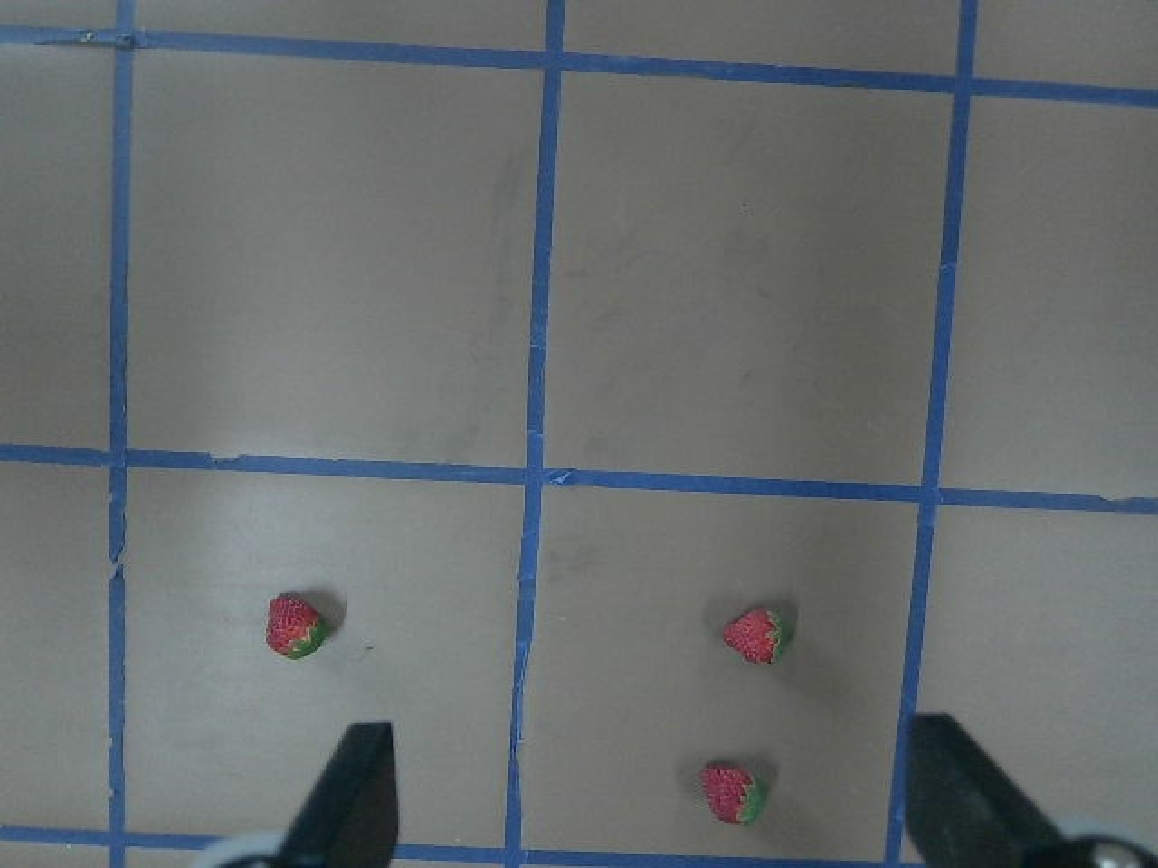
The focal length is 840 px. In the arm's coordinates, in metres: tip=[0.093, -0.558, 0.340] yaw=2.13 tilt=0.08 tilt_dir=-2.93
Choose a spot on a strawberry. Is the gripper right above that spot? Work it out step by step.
Strawberry: at (295, 632)
Spot straight below the gripper: (593, 516)
Error right in the image: about -0.171 m
Error up in the image: about -0.057 m
Image right, in the arm's axes = (cos(yaw), sin(yaw)) = (cos(2.13), sin(2.13)) = (-0.531, 0.848)
Image up, in the arm's axes = (-sin(yaw), cos(yaw)) = (-0.848, -0.531)
Move = error right * image right + error up * image up = -0.171 * (-0.531, 0.848) + (-0.057) * (-0.848, -0.531) = (0.139, -0.115) m
Goal = tip + move = (0.093, -0.558) + (0.139, -0.115) = (0.232, -0.673) m
Length of the move = sqrt(0.139^2 + (-0.115)^2) = 0.180 m
Lined up (within 0.02 m)? 0.180 >= 0.02, so no
